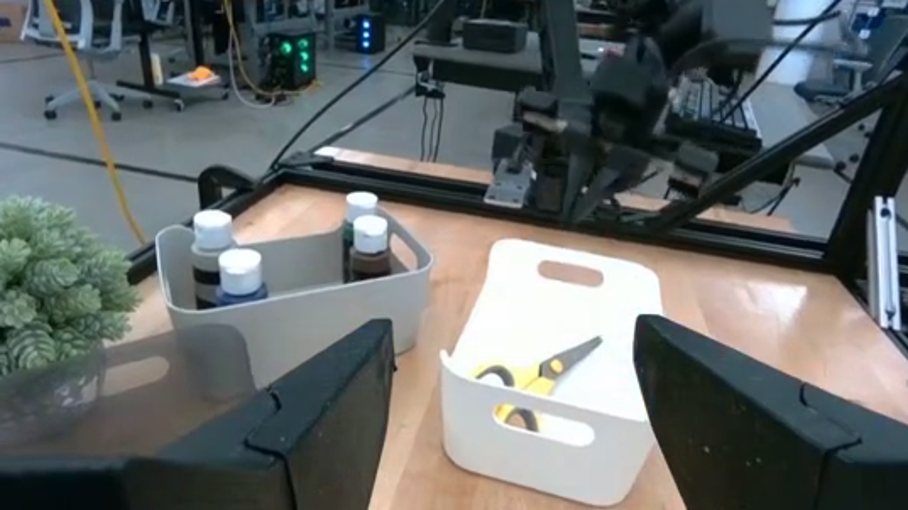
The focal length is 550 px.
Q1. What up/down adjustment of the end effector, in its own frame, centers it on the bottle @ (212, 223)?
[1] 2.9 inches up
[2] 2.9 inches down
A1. [2] 2.9 inches down

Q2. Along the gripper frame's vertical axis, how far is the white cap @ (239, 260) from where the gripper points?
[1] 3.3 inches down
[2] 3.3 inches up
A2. [1] 3.3 inches down

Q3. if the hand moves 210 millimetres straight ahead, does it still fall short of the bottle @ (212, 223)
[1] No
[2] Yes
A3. [2] Yes

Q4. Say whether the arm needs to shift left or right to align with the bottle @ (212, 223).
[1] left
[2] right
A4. [1] left

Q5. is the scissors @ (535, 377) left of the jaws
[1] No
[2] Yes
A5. [1] No

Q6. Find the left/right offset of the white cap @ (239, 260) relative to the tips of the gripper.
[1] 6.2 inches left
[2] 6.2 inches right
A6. [1] 6.2 inches left

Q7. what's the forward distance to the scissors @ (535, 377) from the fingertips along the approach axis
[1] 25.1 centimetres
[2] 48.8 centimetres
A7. [1] 25.1 centimetres

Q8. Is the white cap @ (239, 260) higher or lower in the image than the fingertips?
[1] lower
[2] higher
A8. [2] higher

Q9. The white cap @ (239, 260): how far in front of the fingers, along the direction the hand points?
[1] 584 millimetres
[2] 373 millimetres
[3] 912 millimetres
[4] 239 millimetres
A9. [4] 239 millimetres

